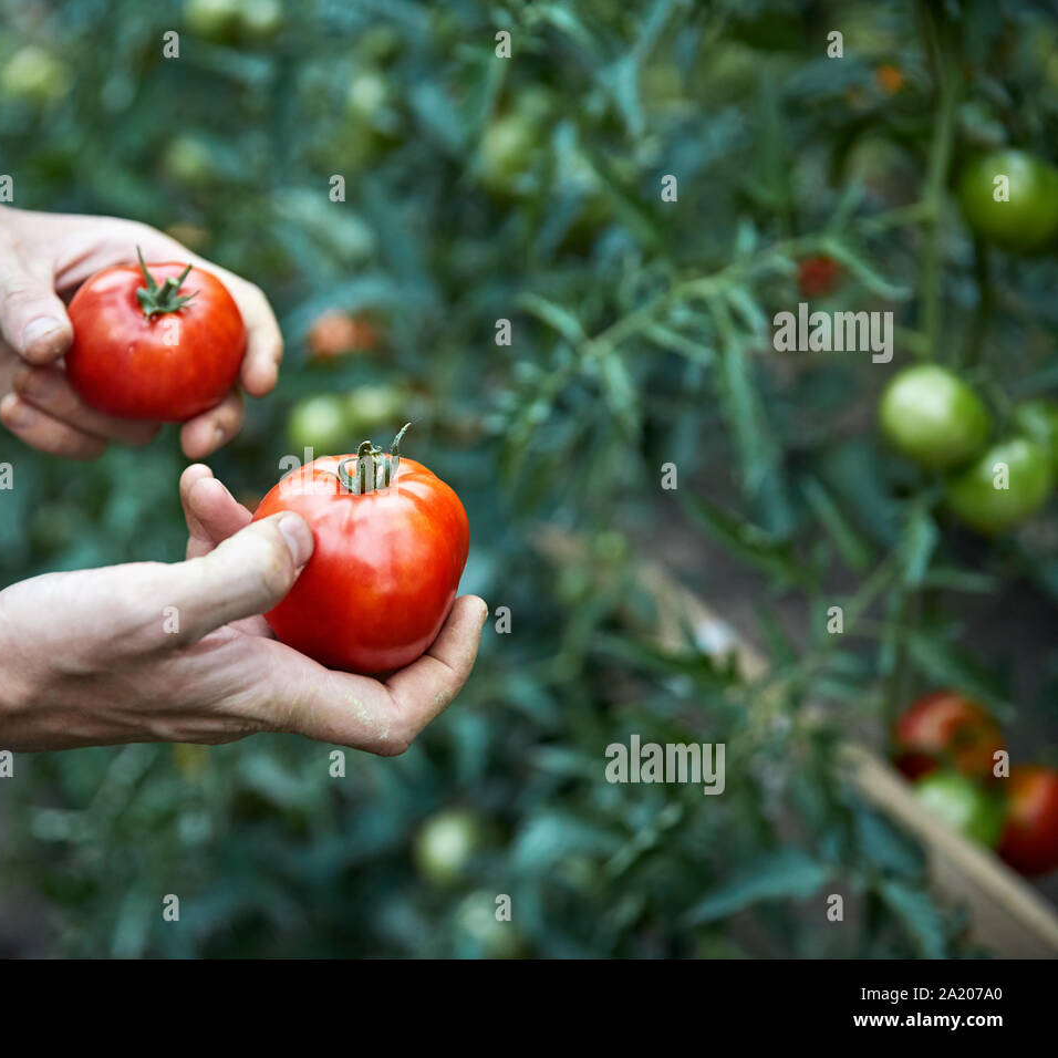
Depth estimate for the green tomato near (933, 416), please. Report lengths in cm. Roughly is fine. -> 81 centimetres.
Can you tell me whether the surface at (446, 374) or the red ripe tomato near (369, 559) is closer to the camera? -> The red ripe tomato near (369, 559).
Depth of the surface at (30, 246) from the viewer? Report lengths in cm. Roughly is fine. -> 75 centimetres.
Could you estimate how far the surface at (130, 320) is from the camera? Report lengths in cm. Roughly is fine. -> 70 centimetres.
What is the direct line distance between the surface at (965, 863) and the green tomato near (933, 416)? Report lengths in cm. Roughly is fine. -> 24 centimetres.
Give the depth of the surface at (965, 863) relative to the camera. Report lengths in cm. Roughly is fine. -> 86 centimetres.
